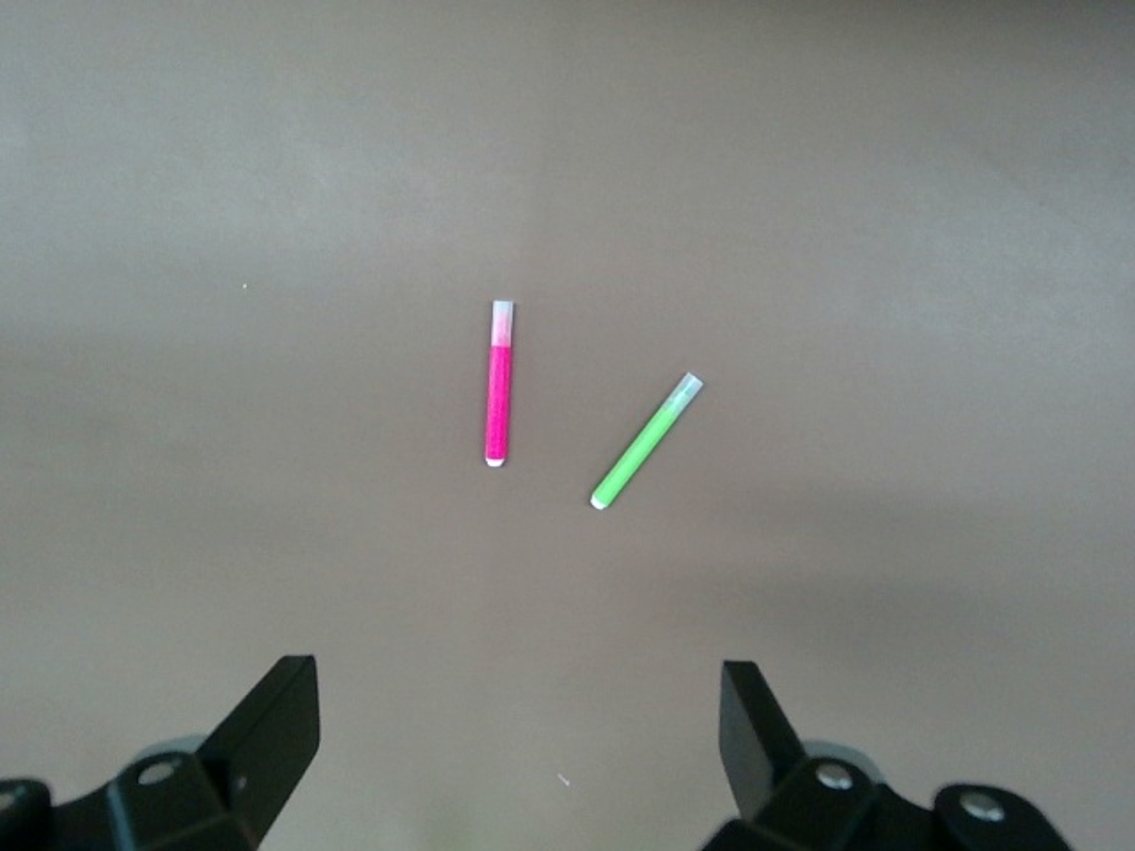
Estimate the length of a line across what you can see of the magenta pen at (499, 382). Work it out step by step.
Real size ~ 13.3 cm
Edges: (495, 467), (503, 300)
Size in pixels = sqrt((503 - 495)**2 + (467 - 300)**2) = 167 px
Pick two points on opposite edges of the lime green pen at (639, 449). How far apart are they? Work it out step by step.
Real size ~ 13.3 cm
Edges: (594, 507), (696, 378)
Size in pixels = sqrt((696 - 594)**2 + (507 - 378)**2) = 164 px
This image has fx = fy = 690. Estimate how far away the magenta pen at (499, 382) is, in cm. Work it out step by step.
Distance = focal length * real size / size in pixels = 690 * 13.3 / 167 = 55.0 cm
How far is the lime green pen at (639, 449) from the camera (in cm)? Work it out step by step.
Distance = focal length * real size / size in pixels = 690 * 13.3 / 164 = 56.0 cm
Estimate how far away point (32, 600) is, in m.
0.606
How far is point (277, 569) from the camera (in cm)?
59.2
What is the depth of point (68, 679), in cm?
61.8
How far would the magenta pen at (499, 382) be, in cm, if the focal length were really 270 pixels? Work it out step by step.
Distance = focal length * real size / size in pixels = 270 * 13.3 / 167 = 21.5 cm
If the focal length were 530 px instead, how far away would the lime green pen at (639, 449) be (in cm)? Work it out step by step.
Distance = focal length * real size / size in pixels = 530 * 13.3 / 164 = 43.0 cm
